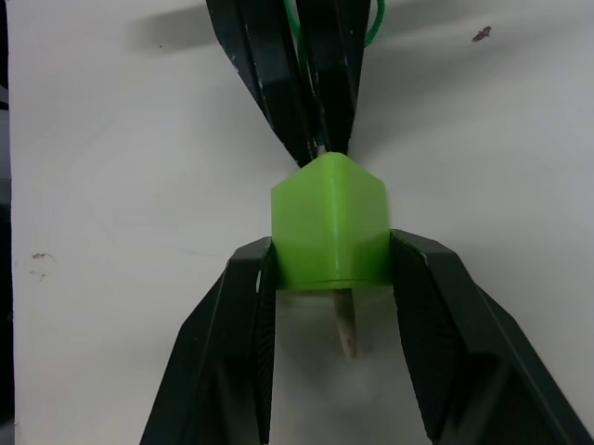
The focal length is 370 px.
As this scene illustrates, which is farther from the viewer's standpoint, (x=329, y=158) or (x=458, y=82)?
(x=458, y=82)

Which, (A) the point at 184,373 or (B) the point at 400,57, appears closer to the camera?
(A) the point at 184,373

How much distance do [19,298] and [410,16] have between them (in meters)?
0.155

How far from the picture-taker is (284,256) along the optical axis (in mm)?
91

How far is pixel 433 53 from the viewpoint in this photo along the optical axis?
0.119 meters

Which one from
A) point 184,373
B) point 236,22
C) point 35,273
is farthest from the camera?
point 35,273

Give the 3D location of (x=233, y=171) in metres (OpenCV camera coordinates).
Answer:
(-0.020, -0.014, 0.112)

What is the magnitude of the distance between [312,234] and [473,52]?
0.087 meters

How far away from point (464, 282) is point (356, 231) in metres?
0.025

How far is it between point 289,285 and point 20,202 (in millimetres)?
97

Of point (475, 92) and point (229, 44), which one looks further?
point (475, 92)

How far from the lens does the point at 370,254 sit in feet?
0.278

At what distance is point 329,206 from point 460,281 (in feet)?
0.099

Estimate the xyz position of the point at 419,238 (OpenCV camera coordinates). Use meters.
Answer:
(0.030, 0.005, 0.088)

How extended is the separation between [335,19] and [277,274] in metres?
0.060

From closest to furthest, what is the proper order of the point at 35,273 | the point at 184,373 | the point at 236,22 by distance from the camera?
the point at 184,373, the point at 236,22, the point at 35,273

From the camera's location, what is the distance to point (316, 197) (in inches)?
3.29

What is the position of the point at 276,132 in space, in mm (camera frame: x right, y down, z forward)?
(-5, -20, 84)

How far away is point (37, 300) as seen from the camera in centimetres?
10.8

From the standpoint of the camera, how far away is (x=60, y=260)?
112 mm

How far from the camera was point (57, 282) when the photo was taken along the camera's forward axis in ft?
0.359

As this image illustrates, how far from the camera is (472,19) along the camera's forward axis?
0.121 meters

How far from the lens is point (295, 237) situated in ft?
0.290
